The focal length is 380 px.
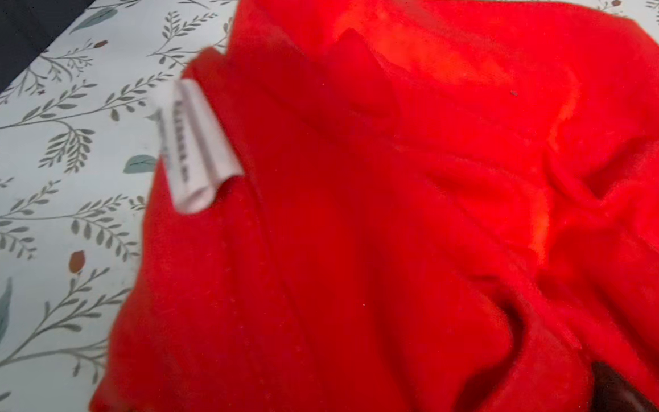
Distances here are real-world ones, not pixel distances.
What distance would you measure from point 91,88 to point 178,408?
21.4 cm

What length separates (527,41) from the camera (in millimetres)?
132

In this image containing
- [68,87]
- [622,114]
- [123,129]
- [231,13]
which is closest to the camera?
[622,114]

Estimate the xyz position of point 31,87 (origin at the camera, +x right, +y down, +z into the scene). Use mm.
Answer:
(-169, -66, 248)

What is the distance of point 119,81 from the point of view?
0.24m

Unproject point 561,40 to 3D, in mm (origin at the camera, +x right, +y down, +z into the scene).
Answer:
(88, -58, 128)

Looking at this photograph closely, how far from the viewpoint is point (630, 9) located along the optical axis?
218mm

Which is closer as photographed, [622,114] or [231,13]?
[622,114]

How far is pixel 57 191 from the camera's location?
20.3 cm

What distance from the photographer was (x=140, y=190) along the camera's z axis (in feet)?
0.65

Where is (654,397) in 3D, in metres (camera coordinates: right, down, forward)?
(0.077, 0.042, 0.083)

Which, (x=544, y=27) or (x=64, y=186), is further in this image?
(x=64, y=186)

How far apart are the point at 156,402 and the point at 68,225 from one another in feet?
0.44

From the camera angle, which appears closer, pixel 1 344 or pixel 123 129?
pixel 1 344

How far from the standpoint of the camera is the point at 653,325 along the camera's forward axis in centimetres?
8.7

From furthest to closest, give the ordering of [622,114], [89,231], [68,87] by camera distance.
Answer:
1. [68,87]
2. [89,231]
3. [622,114]

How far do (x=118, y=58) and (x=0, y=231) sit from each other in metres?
0.11

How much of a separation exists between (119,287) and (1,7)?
0.23 metres

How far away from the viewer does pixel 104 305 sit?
169 mm

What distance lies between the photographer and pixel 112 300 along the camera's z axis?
16.9 cm

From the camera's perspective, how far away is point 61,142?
0.724ft

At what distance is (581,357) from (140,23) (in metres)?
0.30
